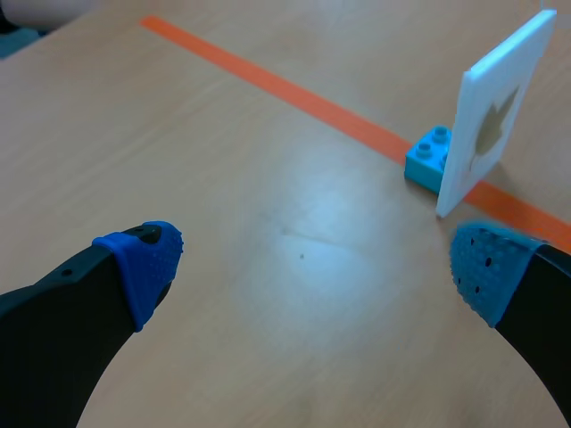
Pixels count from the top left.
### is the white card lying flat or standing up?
standing up

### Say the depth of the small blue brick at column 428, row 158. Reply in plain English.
Estimated at 0.208m.

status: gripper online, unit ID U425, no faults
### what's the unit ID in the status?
U425

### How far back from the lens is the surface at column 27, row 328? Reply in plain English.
Looks like 0.062m.

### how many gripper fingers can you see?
two

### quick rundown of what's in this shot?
Two black gripper fingers with blue tips over a wood-look surface, with an orange strip, a blue toy brick and an upright white card with a brownish shape on it.

